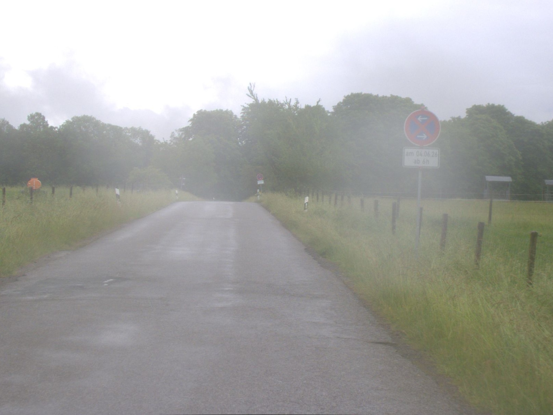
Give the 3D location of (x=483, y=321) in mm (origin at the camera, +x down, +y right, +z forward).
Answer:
(1001, 1825, 10481)

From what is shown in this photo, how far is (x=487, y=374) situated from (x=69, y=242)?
16646 mm

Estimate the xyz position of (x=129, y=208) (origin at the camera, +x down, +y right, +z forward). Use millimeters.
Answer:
(37, -4782, 38407)

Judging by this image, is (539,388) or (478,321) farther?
(478,321)

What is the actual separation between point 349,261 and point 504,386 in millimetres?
14080

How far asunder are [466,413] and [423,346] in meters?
3.73

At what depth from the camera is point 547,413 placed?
788 cm

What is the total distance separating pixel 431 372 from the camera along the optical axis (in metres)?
10.5

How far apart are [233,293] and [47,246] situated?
294 inches

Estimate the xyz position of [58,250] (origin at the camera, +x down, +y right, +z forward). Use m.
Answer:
(0.84, -4.33, 23.43)

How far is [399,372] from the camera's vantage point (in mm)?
10165

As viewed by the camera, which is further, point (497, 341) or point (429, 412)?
point (497, 341)

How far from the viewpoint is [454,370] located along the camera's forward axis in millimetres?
10658

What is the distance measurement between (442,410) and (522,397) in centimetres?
63

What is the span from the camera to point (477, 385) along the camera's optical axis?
9.65m

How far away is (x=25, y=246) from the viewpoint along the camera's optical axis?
69.4 feet

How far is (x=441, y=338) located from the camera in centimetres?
1219

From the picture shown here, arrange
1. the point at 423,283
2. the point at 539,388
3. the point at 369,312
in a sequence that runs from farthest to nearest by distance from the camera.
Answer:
the point at 369,312, the point at 423,283, the point at 539,388

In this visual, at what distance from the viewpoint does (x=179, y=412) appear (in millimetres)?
8012

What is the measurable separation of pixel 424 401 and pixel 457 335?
3412 millimetres

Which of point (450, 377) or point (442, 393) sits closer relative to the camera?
point (442, 393)

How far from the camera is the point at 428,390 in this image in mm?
9400

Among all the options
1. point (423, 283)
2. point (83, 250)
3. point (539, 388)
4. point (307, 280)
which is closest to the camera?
point (539, 388)
